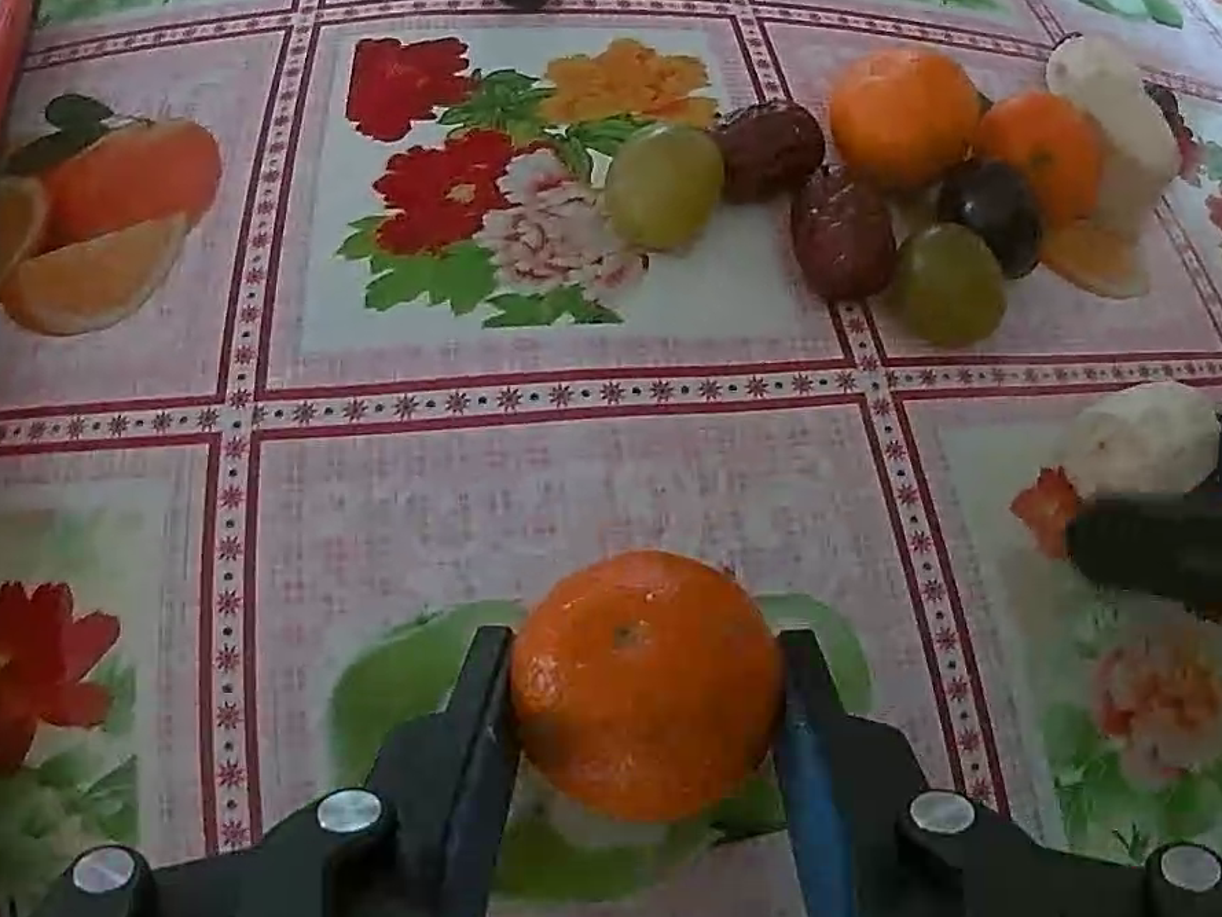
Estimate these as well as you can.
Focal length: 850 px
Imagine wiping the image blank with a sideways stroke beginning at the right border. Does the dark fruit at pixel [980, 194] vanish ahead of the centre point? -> Yes
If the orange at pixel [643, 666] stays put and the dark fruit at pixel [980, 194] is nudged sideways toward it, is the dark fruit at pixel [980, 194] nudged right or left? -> Left
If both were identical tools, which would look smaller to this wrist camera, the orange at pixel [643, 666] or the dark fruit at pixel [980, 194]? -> The dark fruit
